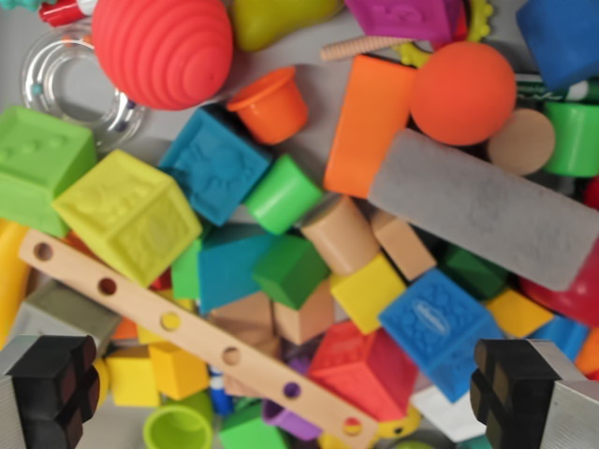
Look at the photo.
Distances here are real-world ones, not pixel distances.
Between the spot at (106, 173) and the spot at (538, 210), how far is it? Use a full sentence. The distance separating the spot at (538, 210) and the spot at (106, 173) is roughly 261 mm.
what depth is the spot at (106, 173) at
Use a full sentence. The camera sees the spot at (106, 173) at a depth of 295 mm.
How far from the camera would you say the spot at (44, 317) is? Use a full sentence. From where the picture was taken, the spot at (44, 317) is about 305 mm away.
What's the distance to the spot at (447, 101) from the camera position? Use a full sentence. The photo places the spot at (447, 101) at a depth of 271 mm.
